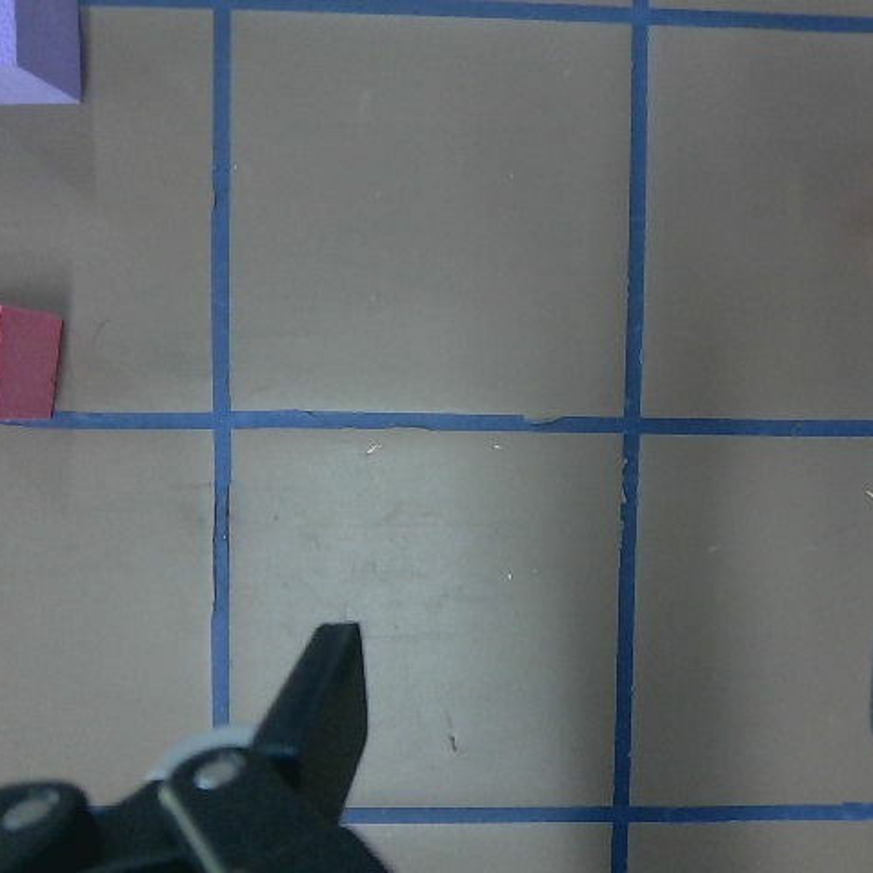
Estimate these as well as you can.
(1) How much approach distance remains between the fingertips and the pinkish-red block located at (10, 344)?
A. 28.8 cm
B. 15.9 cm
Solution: A.
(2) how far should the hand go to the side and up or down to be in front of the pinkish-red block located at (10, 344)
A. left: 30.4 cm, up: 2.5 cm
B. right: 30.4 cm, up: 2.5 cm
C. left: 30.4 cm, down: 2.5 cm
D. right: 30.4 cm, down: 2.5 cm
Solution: A.
